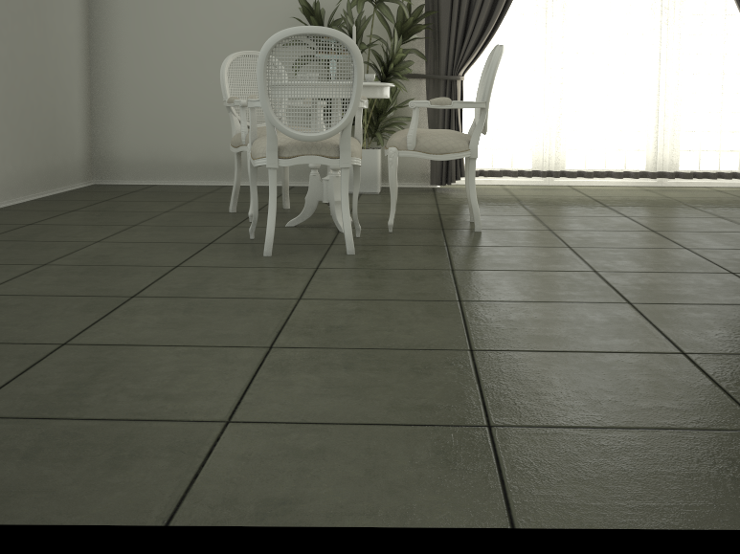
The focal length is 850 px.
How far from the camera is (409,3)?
652 cm

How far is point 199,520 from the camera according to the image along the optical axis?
4.98ft

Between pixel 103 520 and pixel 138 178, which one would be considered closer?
pixel 103 520

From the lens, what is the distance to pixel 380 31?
699 centimetres

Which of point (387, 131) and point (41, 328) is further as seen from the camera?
point (387, 131)

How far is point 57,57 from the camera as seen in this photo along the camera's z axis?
6.54 meters

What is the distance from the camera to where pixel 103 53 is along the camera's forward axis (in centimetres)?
715

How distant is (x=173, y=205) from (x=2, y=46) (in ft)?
5.15

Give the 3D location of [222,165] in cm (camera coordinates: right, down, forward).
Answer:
(-128, -97, 730)

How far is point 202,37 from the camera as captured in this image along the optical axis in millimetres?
7081

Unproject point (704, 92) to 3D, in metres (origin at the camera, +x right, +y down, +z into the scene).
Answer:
(2.81, -1.54, 6.91)

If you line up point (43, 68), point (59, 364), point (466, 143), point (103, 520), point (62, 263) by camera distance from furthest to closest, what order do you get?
point (43, 68) > point (466, 143) > point (62, 263) > point (59, 364) > point (103, 520)

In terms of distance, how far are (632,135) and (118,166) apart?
4.43 metres

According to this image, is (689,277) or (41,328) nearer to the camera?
(41,328)

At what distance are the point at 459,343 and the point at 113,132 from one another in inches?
218

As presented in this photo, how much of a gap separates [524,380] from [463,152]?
8.51ft

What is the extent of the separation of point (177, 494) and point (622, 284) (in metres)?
2.26

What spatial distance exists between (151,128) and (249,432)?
5.83 metres

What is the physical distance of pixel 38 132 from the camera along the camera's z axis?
247 inches

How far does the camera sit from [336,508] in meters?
1.56

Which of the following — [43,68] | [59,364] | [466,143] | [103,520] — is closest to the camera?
[103,520]

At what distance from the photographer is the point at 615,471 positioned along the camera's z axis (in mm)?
1702

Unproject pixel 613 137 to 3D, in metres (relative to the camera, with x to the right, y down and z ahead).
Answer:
(2.07, -1.18, 7.05)
